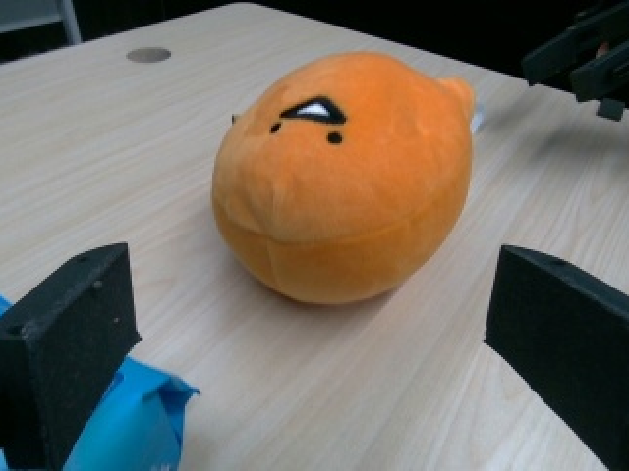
Would the orange plush go between two walls 2 inches apart?
[A] Yes
[B] No
Answer: [B]
distance camera the orange plush
[A] 17 inches
[B] 4 inches
[C] 10 inches
[D] 6 inches
Answer: [D]
